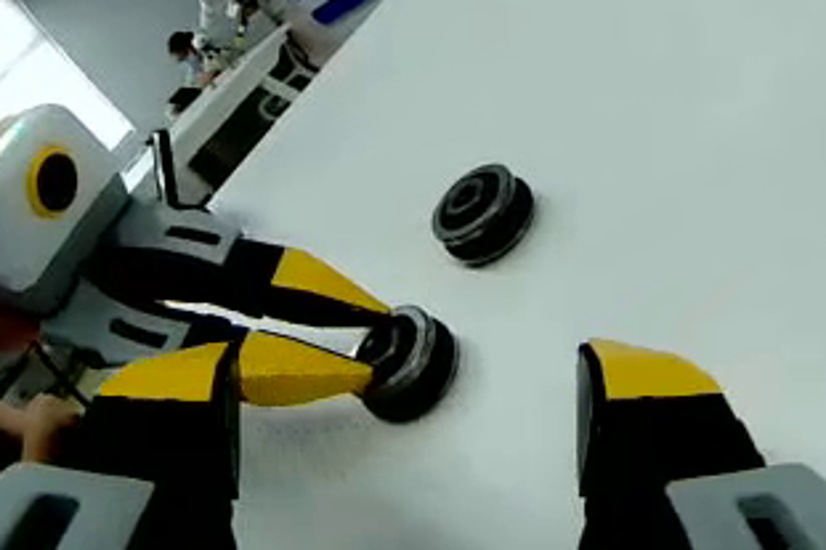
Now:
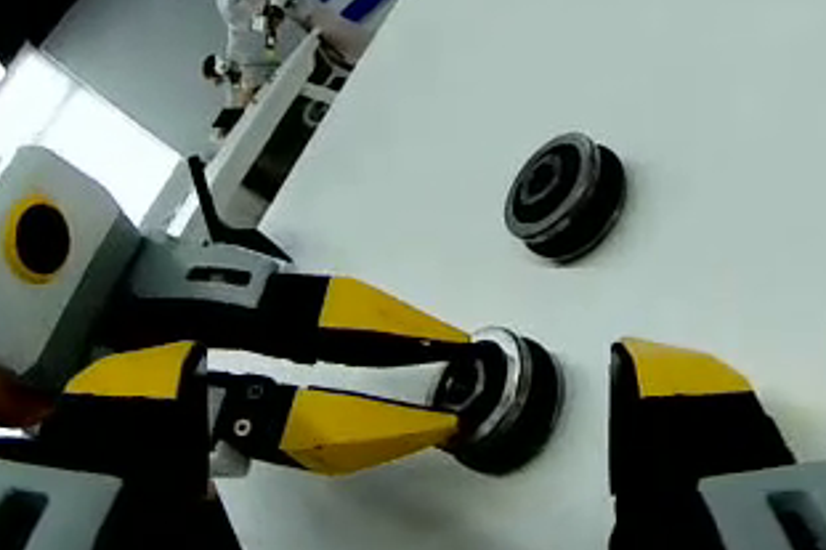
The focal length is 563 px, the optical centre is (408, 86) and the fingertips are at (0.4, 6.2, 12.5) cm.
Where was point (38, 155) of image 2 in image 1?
[58, 112]
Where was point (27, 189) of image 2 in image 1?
[49, 140]
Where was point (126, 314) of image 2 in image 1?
[110, 256]
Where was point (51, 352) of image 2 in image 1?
[47, 278]
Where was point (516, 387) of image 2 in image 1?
[420, 352]
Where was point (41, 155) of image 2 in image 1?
[60, 112]
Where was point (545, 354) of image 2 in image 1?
[448, 332]
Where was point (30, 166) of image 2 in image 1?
[52, 120]
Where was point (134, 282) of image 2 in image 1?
[120, 231]
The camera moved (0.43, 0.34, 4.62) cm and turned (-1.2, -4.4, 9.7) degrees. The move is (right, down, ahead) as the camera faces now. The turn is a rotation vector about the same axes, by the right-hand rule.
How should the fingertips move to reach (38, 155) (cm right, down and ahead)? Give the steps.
Same point in image 1: (58, 112)
Lens distortion: too large to triangulate
Depth ~ 15.5 cm
Right of the camera ~ -12.2 cm
Down from the camera ~ 2.3 cm
From the fingertips = (right, down, depth) - fingertips = (-12.2, 2.3, 15.5) - (0.4, 6.2, 12.5) = (-12.6, -3.9, 3.0) cm
Would the fingertips close on that exact spot? no
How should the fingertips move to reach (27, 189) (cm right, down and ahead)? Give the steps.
Same point in image 1: (49, 140)
Lens distortion: too large to triangulate
Depth ~ 14.6 cm
Right of the camera ~ -12.0 cm
Down from the camera ~ 3.3 cm
From the fingertips = (right, down, depth) - fingertips = (-12.0, 3.3, 14.6) - (0.4, 6.2, 12.5) = (-12.4, -2.9, 2.1) cm
Would the fingertips close on that exact spot? no
